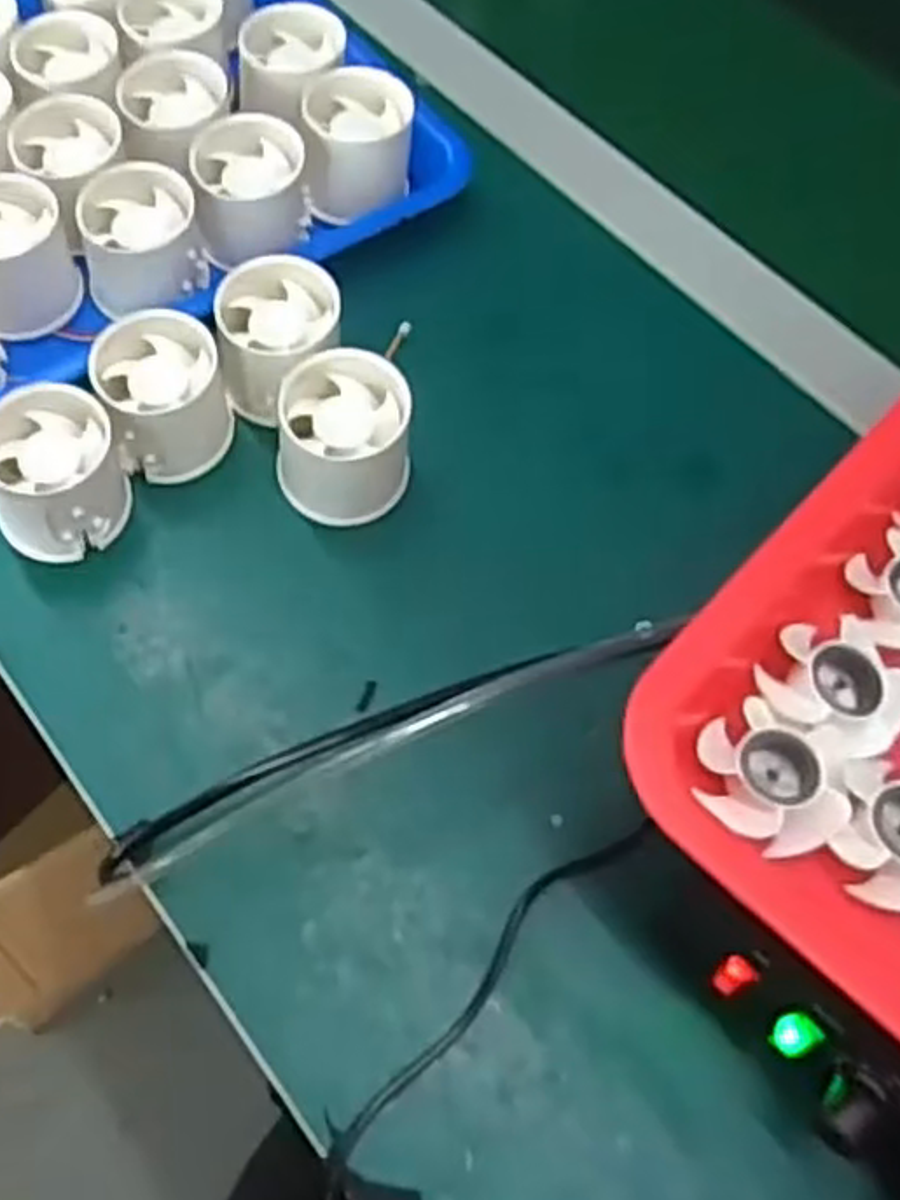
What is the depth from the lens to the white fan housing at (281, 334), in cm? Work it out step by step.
Edges: (274, 254), (272, 426)
Physical size parallel to the image plane ≈ 7.3 cm
Apparent size = √((274 − 272)² + (426 − 254)²) = 172 px
Focal length ≈ 1150 px
Depth = focal length × physical size / apparent size = 1150 × 7.3 / 172 = 48.8 cm
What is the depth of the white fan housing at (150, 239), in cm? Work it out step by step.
Edges: (122, 161), (156, 307)
Physical size parallel to the image plane ≈ 6.8 cm
Apparent size = √((156 − 122)² + (307 − 161)²) = 150 px
Depth = focal length × physical size / apparent size = 1150 × 6.8 / 150 = 52.1 cm
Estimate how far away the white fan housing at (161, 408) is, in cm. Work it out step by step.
Edges: (133, 314), (198, 479)
Physical size parallel to the image plane ≈ 7.4 cm
Apparent size = √((198 − 133)² + (479 − 314)²) = 177 px
Depth = focal length × physical size / apparent size = 1150 × 7.4 / 177 = 48.1 cm
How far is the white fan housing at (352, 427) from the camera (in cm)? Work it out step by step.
Edges: (342, 346), (342, 529)
Physical size parallel to the image plane ≈ 7.5 cm
Apparent size = 529 − 346 = 183 px
Depth = focal length × physical size / apparent size = 1150 × 7.5 / 183 = 47.1 cm
